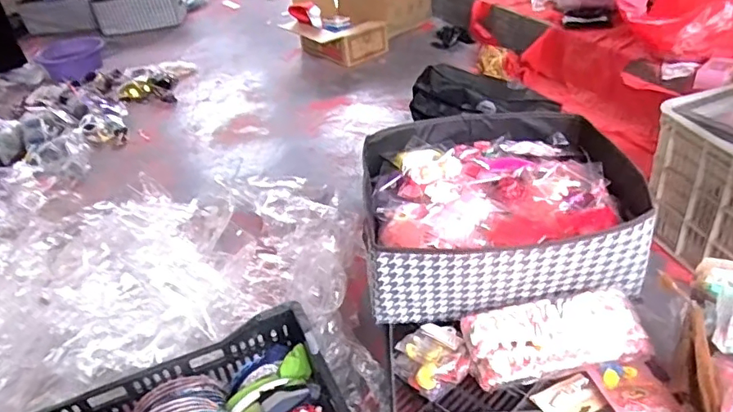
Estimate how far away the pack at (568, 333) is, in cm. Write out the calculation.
Edge pixels: (469, 354), (640, 322)
Actual size ≈ 23.9 cm
Size in pixels = √((640 − 469)² + (354 − 322)²) = 174 px
Focal length ≈ 550 px
Depth = focal length × actual size / size in pixels = 550 × 23.9 / 174 = 75.5 cm
